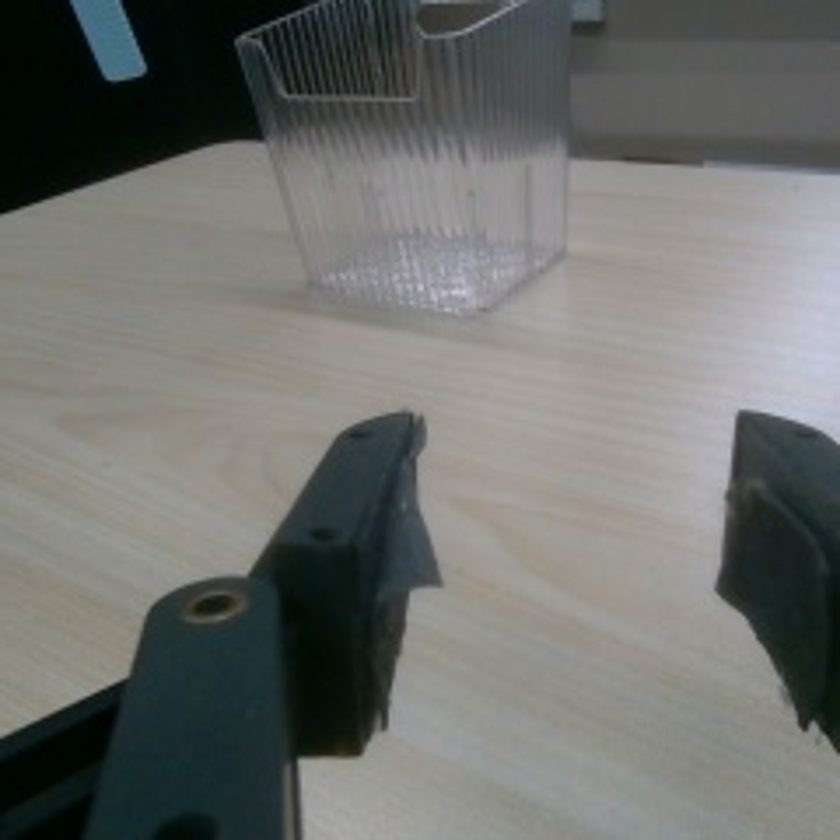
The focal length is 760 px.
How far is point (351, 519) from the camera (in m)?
0.07
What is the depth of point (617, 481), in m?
0.21
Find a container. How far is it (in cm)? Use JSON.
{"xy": [442, 169], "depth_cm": 27.4}
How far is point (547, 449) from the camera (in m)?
0.23
